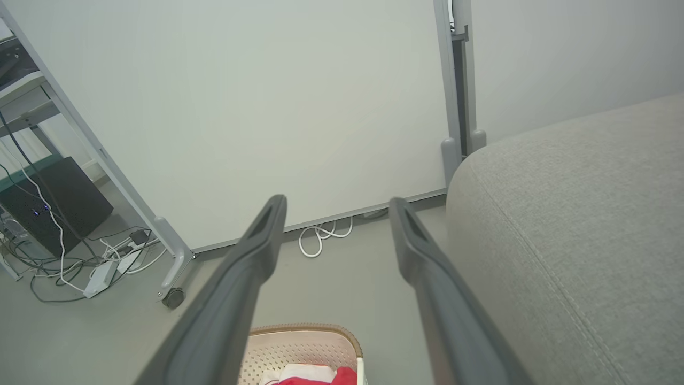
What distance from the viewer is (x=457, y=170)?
47.0cm

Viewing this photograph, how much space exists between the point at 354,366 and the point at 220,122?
65.6 cm

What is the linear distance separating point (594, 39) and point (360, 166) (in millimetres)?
640

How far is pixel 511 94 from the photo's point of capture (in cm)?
65.6

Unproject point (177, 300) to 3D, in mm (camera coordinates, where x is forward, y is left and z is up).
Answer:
(846, 535, -364)

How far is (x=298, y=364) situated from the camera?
484 mm

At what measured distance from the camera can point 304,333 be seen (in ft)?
1.56

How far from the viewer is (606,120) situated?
1.185 feet

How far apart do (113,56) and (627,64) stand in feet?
4.20

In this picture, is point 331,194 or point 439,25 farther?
point 331,194

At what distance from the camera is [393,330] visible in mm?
574

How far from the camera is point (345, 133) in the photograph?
2.357 feet

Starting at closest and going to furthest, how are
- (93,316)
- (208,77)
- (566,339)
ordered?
(566,339)
(208,77)
(93,316)

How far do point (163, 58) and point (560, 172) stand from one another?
82.2 cm

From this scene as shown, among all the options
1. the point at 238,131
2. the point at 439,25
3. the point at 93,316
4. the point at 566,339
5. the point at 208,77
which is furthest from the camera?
the point at 93,316

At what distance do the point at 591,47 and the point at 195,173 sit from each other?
1101 mm

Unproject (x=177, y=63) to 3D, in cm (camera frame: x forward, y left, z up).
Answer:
(63.1, 40.0, 31.2)

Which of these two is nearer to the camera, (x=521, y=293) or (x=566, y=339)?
(x=566, y=339)

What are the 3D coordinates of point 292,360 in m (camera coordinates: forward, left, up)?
(0.520, 0.096, -0.344)

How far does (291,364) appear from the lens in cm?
48.1

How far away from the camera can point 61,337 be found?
2.931 ft

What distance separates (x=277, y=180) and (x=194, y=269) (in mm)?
526
